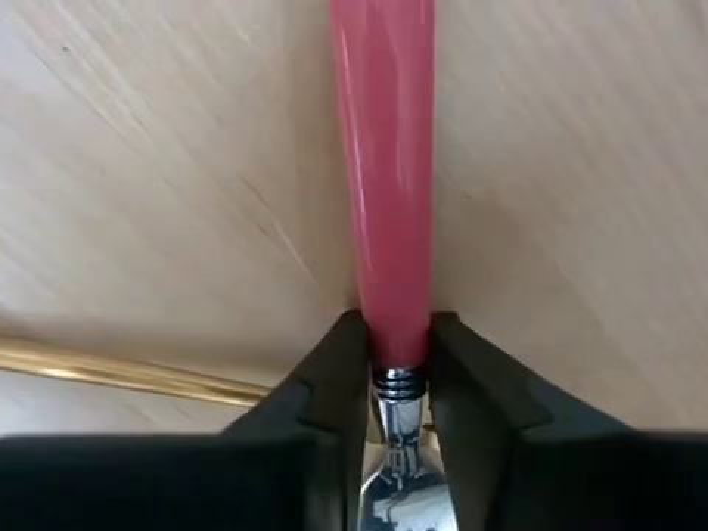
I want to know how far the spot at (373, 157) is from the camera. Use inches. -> 3.0 in
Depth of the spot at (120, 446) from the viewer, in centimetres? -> 3.5 cm
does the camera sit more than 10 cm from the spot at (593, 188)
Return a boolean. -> false
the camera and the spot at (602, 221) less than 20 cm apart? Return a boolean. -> true
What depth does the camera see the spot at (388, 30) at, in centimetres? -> 6.8 cm
